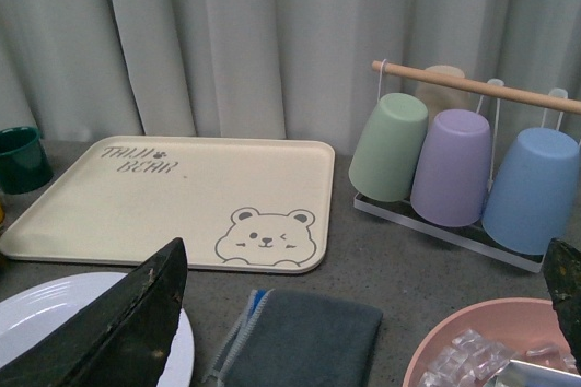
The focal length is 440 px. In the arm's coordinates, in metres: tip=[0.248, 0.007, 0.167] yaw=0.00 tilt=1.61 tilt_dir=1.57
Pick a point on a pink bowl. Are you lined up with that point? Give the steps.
Pink bowl: pixel (451, 344)
Spot straight below the gripper: below the image
Gap right in the image ≈ 0.077 m
Gap up in the image ≈ 0.127 m
Image right, in the arm's axes = (cos(yaw), sin(yaw)) = (cos(0.00), sin(0.00)) = (1.000, 0.000)
Image up, in the arm's axes = (-sin(yaw), cos(yaw)) = (0.000, 1.000)
Move = gap right · image right + gap up · image up = 0.077 · (1.000, 0.000) + 0.127 · (0.000, 1.000) = (0.077, 0.127) m
New position = tip + move = (0.248, 0.007) + (0.077, 0.127) = (0.325, 0.134) m
Length of the move = √(0.077² + 0.127²) = 0.149 m
Lined up (within 0.02 m)? 0.149 ≥ 0.02, so no
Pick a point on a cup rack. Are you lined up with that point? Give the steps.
Cup rack: pixel (487, 88)
Spot straight below the gripper: below the image
Gap right in the image ≈ 0.171 m
Gap up in the image ≈ 0.379 m
Image right, in the arm's axes = (cos(yaw), sin(yaw)) = (cos(0.00), sin(0.00)) = (1.000, 0.000)
Image up, in the arm's axes = (-sin(yaw), cos(yaw)) = (0.000, 1.000)
Move = gap right · image right + gap up · image up = 0.171 · (1.000, 0.000) + 0.379 · (0.000, 1.000) = (0.171, 0.379) m
New position = tip + move = (0.248, 0.007) + (0.171, 0.379) = (0.419, 0.386) m
Length of the move = √(0.171² + 0.379²) = 0.416 m
Lined up (within 0.02 m)? 0.416 ≥ 0.02, so no
